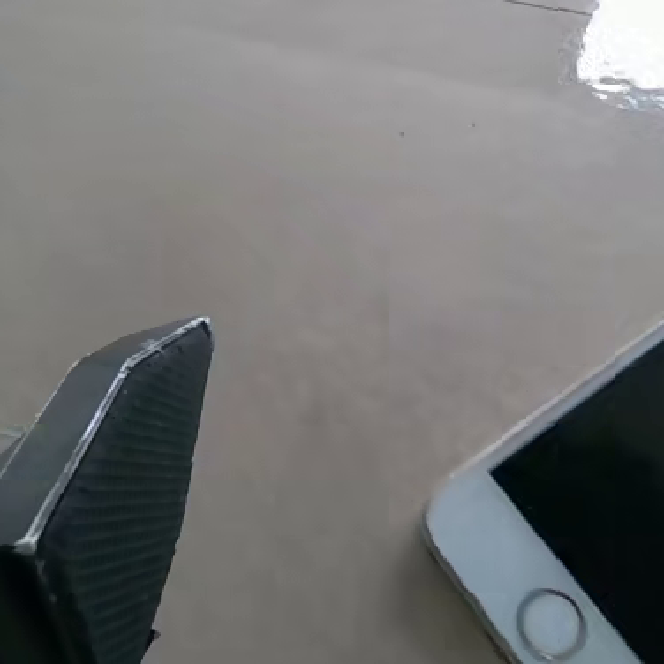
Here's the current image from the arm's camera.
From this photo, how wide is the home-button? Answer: ~0.011 meters.
